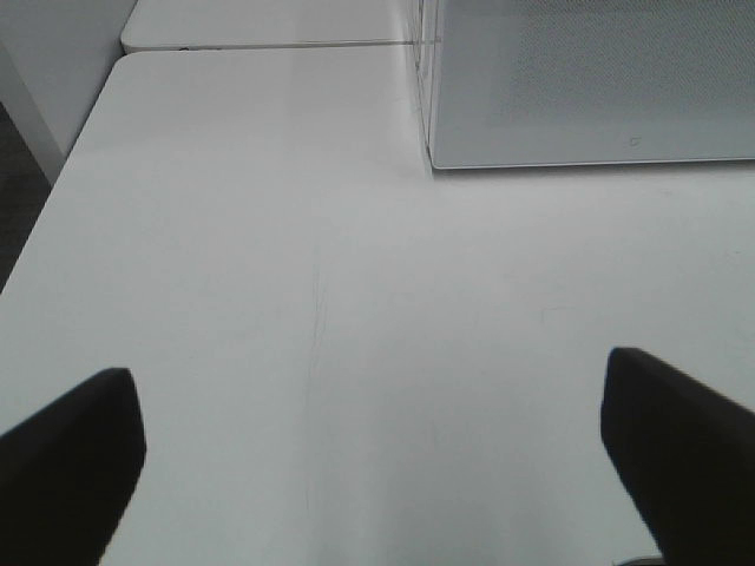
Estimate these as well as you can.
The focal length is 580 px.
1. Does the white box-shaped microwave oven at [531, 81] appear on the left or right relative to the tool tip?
right
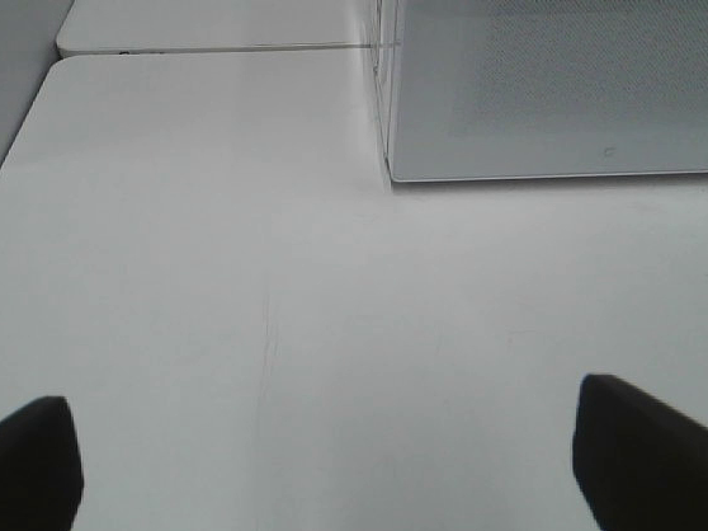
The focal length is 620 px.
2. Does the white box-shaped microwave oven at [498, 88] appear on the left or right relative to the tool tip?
right
